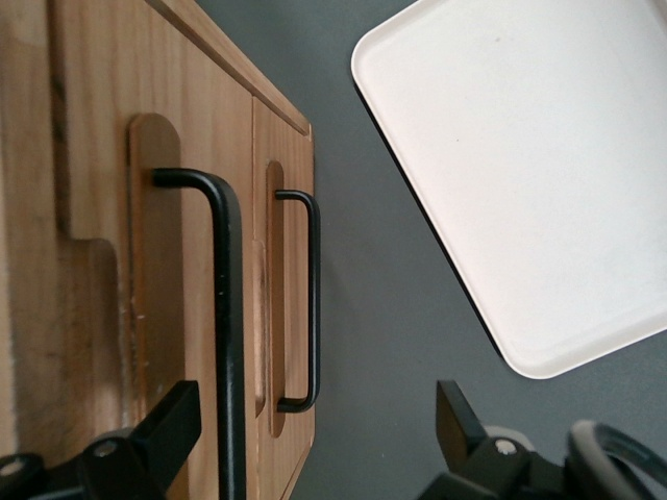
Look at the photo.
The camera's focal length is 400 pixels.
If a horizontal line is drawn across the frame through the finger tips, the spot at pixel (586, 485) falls below it.
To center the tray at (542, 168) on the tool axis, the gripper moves 20.2 cm to the right and 10.2 cm up.
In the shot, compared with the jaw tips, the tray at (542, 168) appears higher.
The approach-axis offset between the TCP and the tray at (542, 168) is 24.1 cm.
